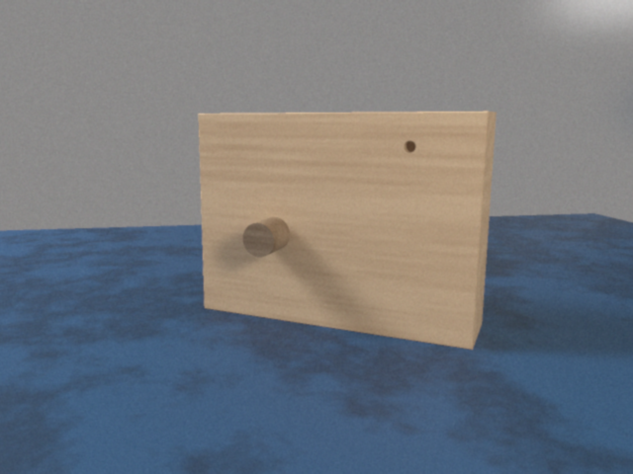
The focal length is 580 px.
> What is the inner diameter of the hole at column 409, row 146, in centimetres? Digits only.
0.6
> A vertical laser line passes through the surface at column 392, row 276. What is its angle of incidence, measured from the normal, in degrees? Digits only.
90
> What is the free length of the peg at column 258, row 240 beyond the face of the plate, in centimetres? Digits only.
2.1
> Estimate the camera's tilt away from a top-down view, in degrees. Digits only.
78
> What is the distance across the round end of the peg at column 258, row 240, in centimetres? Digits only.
1.9
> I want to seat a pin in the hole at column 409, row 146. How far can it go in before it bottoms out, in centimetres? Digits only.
0.5
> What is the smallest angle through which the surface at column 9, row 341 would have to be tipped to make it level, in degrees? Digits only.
0
